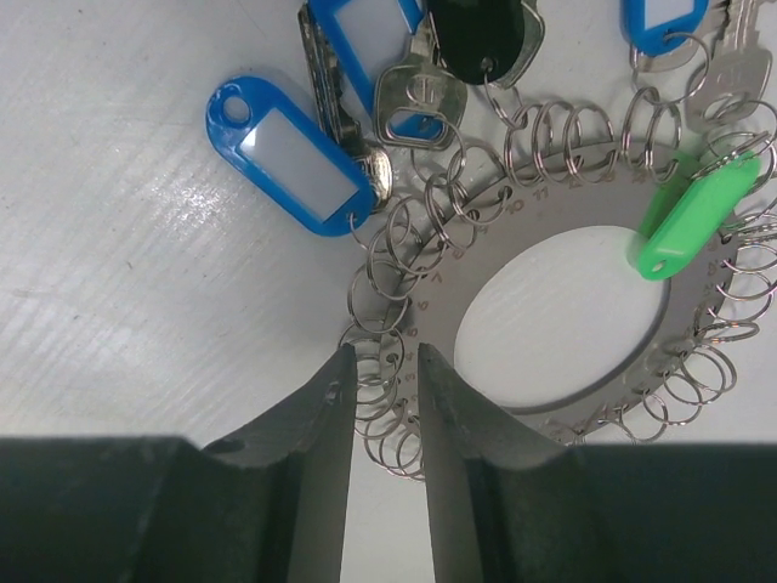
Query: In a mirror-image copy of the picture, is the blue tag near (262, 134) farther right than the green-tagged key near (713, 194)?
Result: yes
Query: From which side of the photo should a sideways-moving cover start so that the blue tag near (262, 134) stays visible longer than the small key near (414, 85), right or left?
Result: right
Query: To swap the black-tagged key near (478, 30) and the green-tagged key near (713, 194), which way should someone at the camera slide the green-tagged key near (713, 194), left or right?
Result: left
